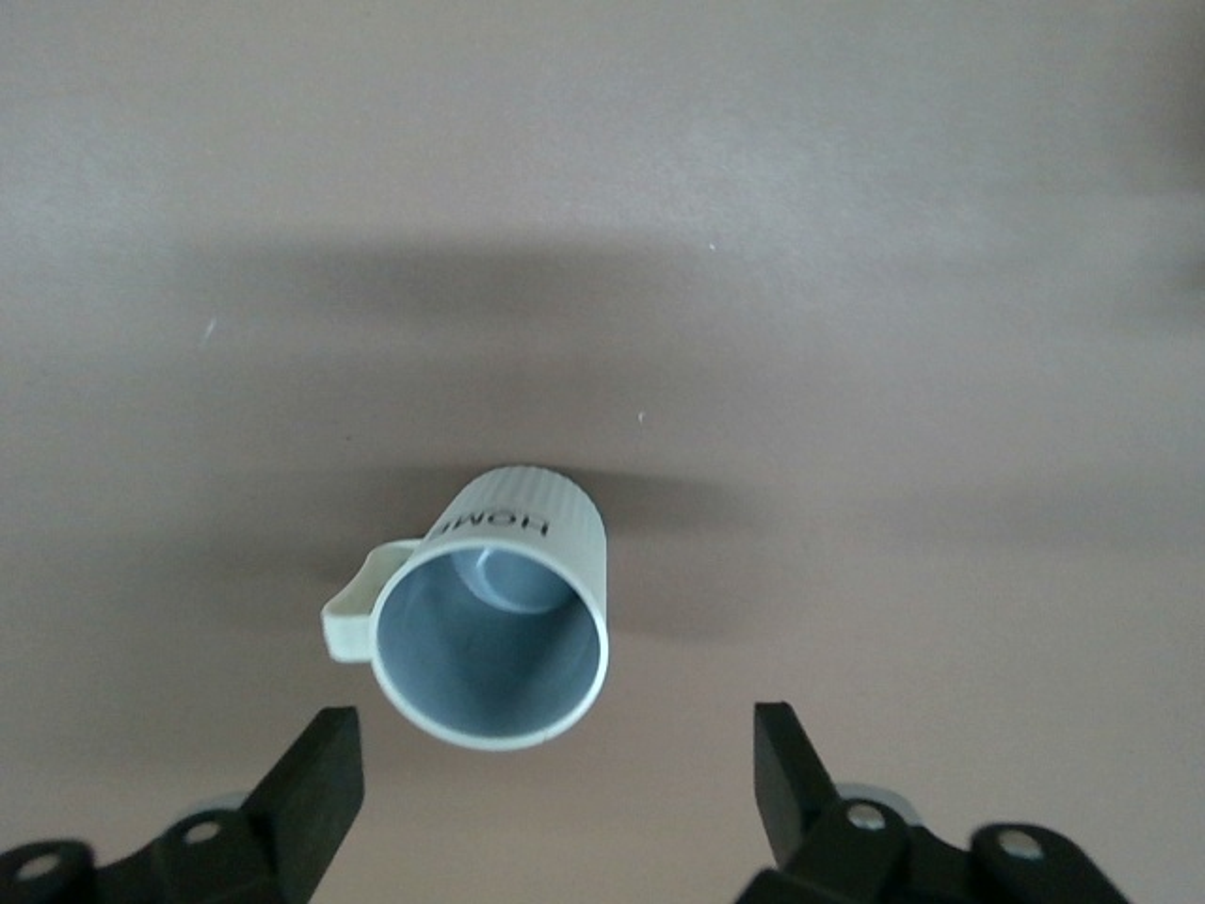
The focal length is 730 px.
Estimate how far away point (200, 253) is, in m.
0.31
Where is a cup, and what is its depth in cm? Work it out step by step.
Pixel: (475, 620)
Edges: (406, 716), (591, 500)
Size in the image = √((591 - 406)² + (716 - 500)²) = 284 px
Physical size ≈ 11.6 cm
Depth = focal length · physical size / size in the image = 730 · 11.6 / 284 = 29.8 cm
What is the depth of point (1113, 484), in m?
0.32
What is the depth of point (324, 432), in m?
0.33
